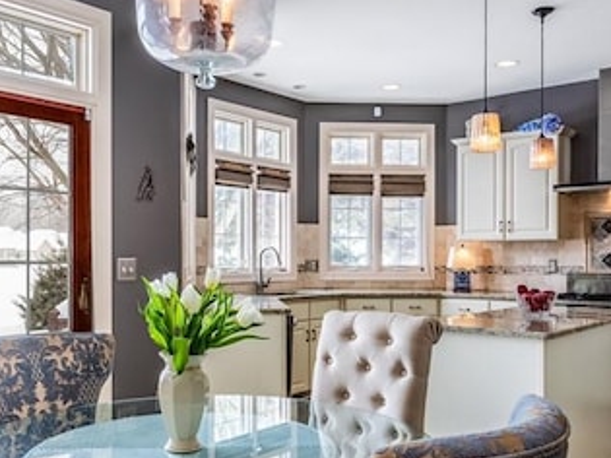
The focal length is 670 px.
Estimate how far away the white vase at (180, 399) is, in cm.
181.4
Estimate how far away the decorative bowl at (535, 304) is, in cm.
379.5
